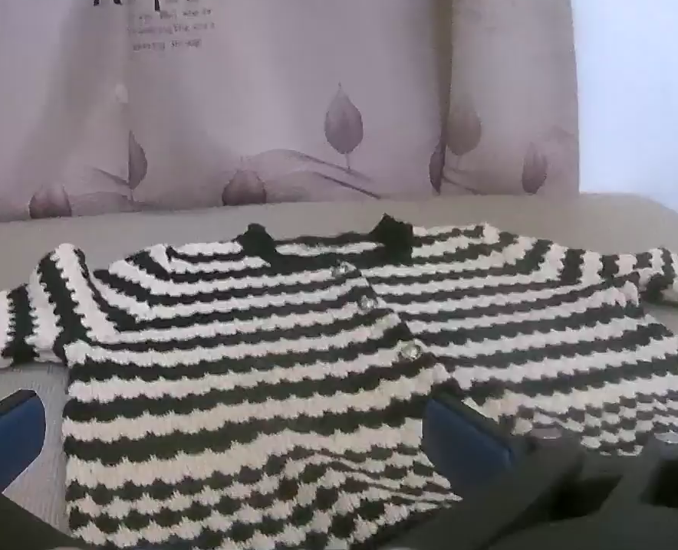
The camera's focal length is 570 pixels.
Find the distance between the surface at (x=595, y=67) and the camera. (in inches) Tell me briefly. -> Looks like 32.2 in.
the surface at (x=309, y=161) or the surface at (x=91, y=106) nearer to camera
Answer in a sentence. -> The surface at (x=91, y=106) is closest.
The surface at (x=177, y=143) — depth in inches? Tell me briefly. -> Roughly 26.8 in.
Can you measure the surface at (x=394, y=74) to the surface at (x=177, y=143) in inches? Answer in a sentence. -> That's roughly 12.1 in.
Estimate the camera's range to the surface at (x=640, y=239). (in inches) Tell me briefly. -> 26.7 in, roughly.
how far apart the surface at (x=289, y=1) and the surface at (x=309, y=161)
(in inches) Tell me briefly. -> Just about 8.5 in.
Distance of the surface at (x=289, y=1) from the lens in inches? Tell me briefly. -> Around 25.9 in.
